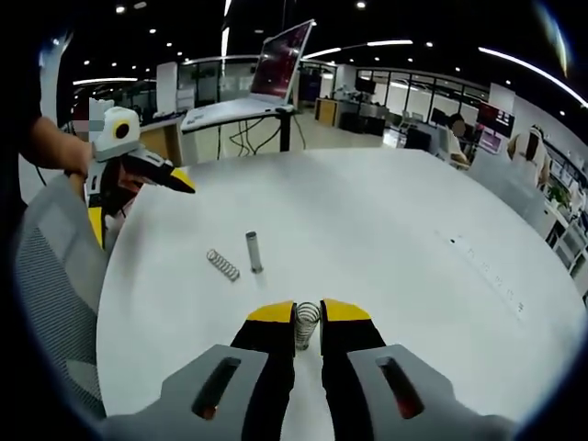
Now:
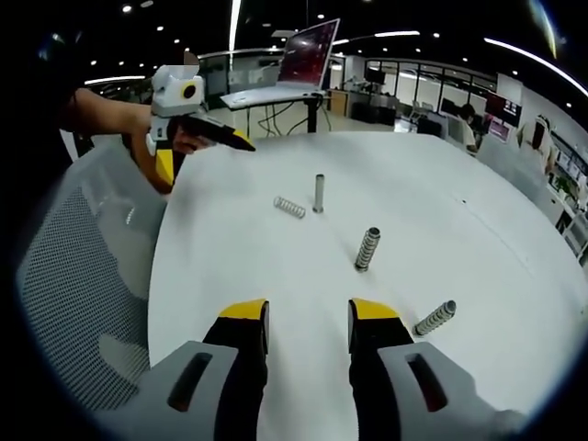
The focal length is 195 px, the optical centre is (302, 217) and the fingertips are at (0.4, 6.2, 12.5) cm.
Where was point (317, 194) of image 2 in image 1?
[251, 254]
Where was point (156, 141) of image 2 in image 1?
[89, 195]
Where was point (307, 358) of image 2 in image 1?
out of view
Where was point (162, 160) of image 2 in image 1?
[90, 219]
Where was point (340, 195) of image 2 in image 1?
[296, 237]
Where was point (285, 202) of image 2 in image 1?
[219, 258]
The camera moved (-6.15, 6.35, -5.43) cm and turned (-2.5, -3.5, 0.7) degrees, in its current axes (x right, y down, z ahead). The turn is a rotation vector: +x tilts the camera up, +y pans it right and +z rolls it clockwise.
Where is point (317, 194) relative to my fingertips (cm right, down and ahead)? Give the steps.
In image 1: (251, 254)
Lens distortion: small
With the camera's turn undone = (251, 254) rotated by (2.5, 3.5, -0.7) degrees = (264, 245)
Parallax in x = 264 - 317 = -53 px
Pixels from centre = 264 - 302 = -38 px
Depth = (focal length · move right - pixels from centre · move ahead) / parallax = (195 · (-6.15) - (-38) · (-5.43)) / (-53) = (-1199.25 - 206.34) / (-53) = -1405.59 / (-53) = 26.5 cm
Right of the camera = (x - centre x) · depth / focal length = (317 - 302) · 26.5 / 195 = 2.0 cm
Down from the camera = (y - centre y) · depth / focal length = (194 - 217) · 26.5 / 195 = -3.1 cm
Offset = (right, down, depth) - fingertips = (2.0, -3.1, 26.5) - (0.4, 6.2, 12.5) = (1.6, -9.3, 14.0) cm
Between the fingers? no
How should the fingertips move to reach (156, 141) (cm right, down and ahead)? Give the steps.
In image 1: (89, 195)
Lens distortion: too large to triangulate
Depth ≈ 18.9 cm
Right of the camera ≈ -19.2 cm
Down from the camera ≈ -10.0 cm
Offset = (right, down, depth) - fingertips = (-19.2, -10.0, 18.9) - (0.4, 6.2, 12.5) = (-19.6, -16.2, 6.4) cm
Between the fingers? no
